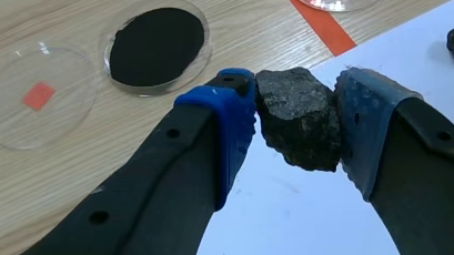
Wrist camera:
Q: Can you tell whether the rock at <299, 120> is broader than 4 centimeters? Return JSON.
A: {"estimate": false}
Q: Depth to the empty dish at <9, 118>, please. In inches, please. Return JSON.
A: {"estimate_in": 13.0}
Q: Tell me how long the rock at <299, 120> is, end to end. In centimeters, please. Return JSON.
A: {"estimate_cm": 3.5}
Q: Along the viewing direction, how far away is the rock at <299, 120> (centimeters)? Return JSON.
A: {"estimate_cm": 13.6}
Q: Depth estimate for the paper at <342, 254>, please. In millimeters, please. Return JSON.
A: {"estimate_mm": 256}
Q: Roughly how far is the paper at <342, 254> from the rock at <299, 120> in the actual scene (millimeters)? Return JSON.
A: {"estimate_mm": 152}
